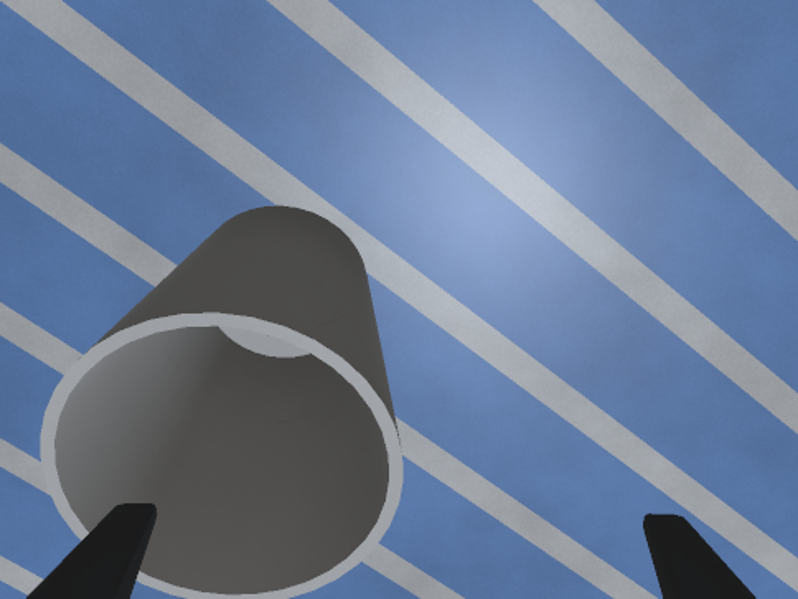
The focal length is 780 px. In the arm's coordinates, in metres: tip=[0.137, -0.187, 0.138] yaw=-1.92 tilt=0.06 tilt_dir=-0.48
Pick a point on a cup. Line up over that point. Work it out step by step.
Cup: pixel (238, 416)
Going straight down, the gripper lands at: (403, 232)
Offset right in the picture ≈ -0.046 m
Offset up in the picture ≈ -0.046 m
Picture right, in the arm's axes = (cos(yaw), sin(yaw)) = (cos(-1.92), sin(-1.92)) = (-0.342, -0.940)
Picture up, in the arm's axes = (-sin(yaw), cos(yaw)) = (0.940, -0.342)
Move = offset right · picture right + offset up · picture up = -0.046 · (-0.342, -0.940) + (-0.046) · (0.940, -0.342) = (-0.028, 0.059) m
Target = tip + move = (0.137, -0.187) + (-0.028, 0.059) = (0.109, -0.128) m
Distance to move = √((-0.028)² + 0.059²) = 0.065 m
Already lined up (within 0.02 m)? 0.065 ≥ 0.02, so no
